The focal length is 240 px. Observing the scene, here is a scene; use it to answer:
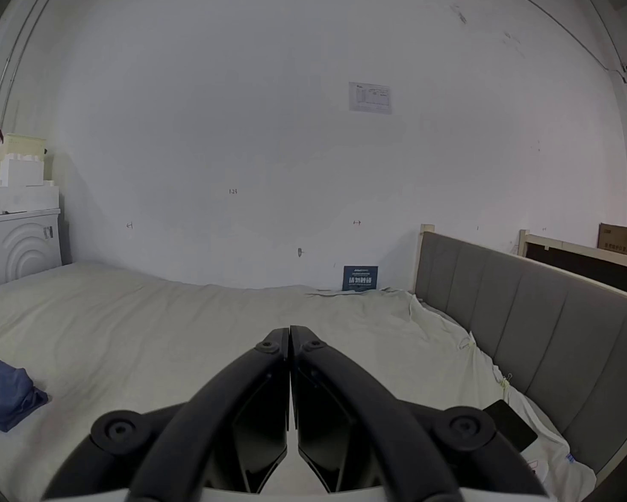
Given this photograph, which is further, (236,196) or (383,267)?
(383,267)

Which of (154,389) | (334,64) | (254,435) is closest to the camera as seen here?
(254,435)

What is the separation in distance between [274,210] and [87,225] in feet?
4.13

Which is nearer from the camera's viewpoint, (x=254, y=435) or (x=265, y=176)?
(x=254, y=435)

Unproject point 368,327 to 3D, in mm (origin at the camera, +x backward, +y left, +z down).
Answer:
(-794, -188, 261)

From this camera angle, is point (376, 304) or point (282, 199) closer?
point (376, 304)

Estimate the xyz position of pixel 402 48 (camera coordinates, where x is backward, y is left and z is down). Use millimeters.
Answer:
(-974, -531, -1100)

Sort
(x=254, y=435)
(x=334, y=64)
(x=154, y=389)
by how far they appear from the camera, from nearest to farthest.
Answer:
(x=254, y=435) < (x=154, y=389) < (x=334, y=64)

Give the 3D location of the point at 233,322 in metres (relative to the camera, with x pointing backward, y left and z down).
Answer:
(-0.789, 0.272, 0.252)

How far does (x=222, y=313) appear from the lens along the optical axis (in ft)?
2.78

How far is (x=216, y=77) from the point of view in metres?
0.97

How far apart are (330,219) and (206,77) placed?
1.01 meters

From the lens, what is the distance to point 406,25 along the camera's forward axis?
0.93 meters

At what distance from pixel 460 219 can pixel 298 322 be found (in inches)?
40.62

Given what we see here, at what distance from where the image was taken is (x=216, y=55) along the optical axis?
0.94 meters

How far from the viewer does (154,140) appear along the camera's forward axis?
1022 mm

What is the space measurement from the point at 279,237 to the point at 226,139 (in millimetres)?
557

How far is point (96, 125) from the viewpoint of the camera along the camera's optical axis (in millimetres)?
960

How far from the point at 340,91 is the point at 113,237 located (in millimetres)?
1531

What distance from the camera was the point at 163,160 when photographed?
1050 mm

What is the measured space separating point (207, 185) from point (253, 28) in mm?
926

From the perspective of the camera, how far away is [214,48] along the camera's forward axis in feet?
3.04

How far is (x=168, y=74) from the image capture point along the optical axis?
937mm
